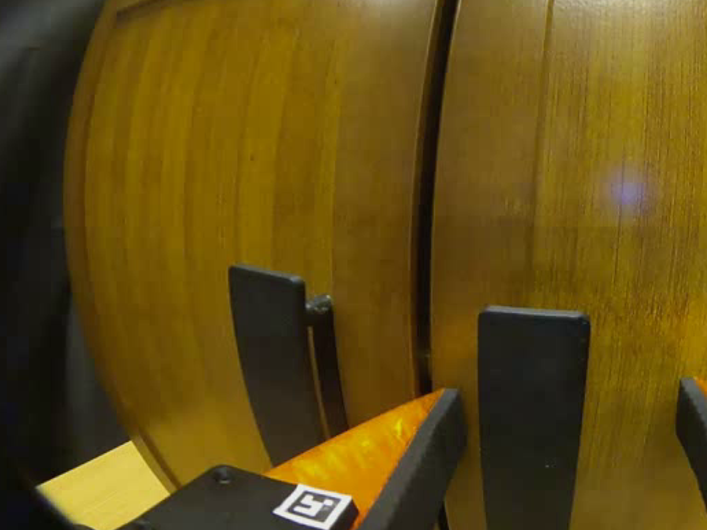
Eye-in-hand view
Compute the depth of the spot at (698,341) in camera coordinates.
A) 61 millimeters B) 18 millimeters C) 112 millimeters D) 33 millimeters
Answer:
C)
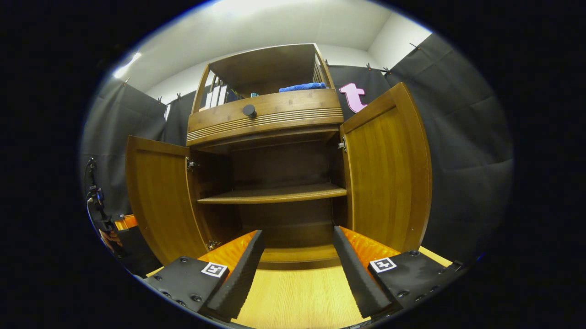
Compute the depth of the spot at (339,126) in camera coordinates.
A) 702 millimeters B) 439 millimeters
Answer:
B)
